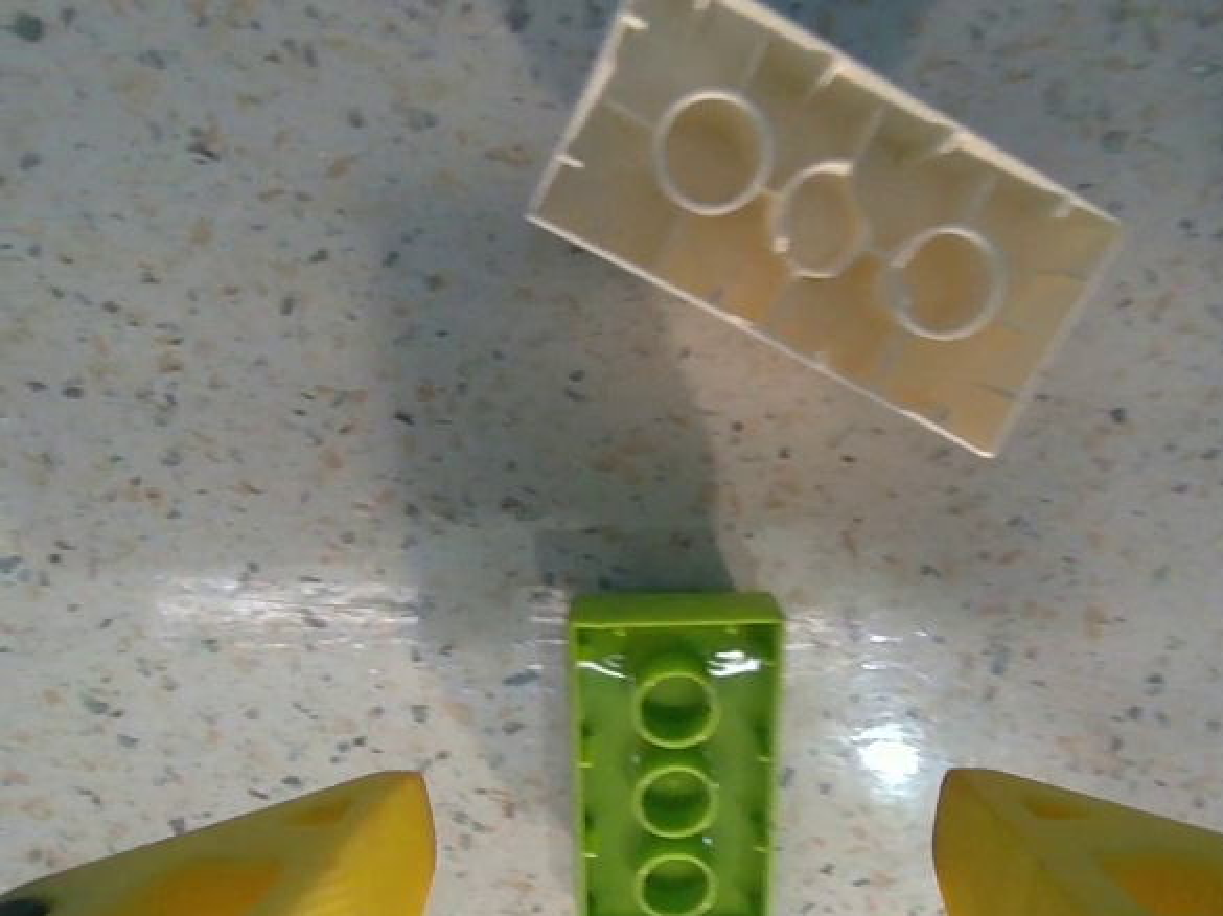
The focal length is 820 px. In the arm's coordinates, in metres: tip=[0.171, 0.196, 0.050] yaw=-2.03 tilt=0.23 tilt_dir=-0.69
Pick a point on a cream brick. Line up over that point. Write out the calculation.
Cream brick: pixel (826, 252)
Where the gripper would land: (672, 695)
Offset right in the picture ~ 0.020 m
Offset up in the picture ~ 0.062 m
Picture right, in the arm's axes = (cos(yaw), sin(yaw)) = (cos(-2.03), sin(-2.03)) = (-0.443, -0.896)
Picture up, in the arm's axes = (-sin(yaw), cos(yaw)) = (0.896, -0.443)
Move = offset right * picture right + offset up * picture up = 0.020 * (-0.443, -0.896) + 0.062 * (0.896, -0.443) = (0.047, -0.045) m
Goal = tip + move = (0.171, 0.196) + (0.047, -0.045) = (0.218, 0.151) m
Length of the move = sqrt(0.047**2 + (-0.045)**2) = 0.065 m
Already lined up (within 0.02 m)? 0.065 >= 0.02, so no
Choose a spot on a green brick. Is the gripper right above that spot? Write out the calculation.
Green brick: pixel (674, 839)
Where the gripper would land: (672, 695)
Offset right in the picture ~ -0.001 m
Offset up in the picture ~ -0.026 m
Picture right, in the arm's axes = (cos(yaw), sin(yaw)) = (cos(-2.03), sin(-2.03)) = (-0.443, -0.896)
Picture up, in the arm's axes = (-sin(yaw), cos(yaw)) = (0.896, -0.443)
Move = offset right * picture right + offset up * picture up = -0.001 * (-0.443, -0.896) + (-0.026) * (0.896, -0.443) = (-0.023, 0.012) m
Goal = tip + move = (0.171, 0.196) + (-0.023, 0.012) = (0.148, 0.208) m
Length of the move = sqrt((-0.023)**2 + 0.012**2) = 0.026 m
Lined up (within 0.02 m)? 0.026 >= 0.02, so no
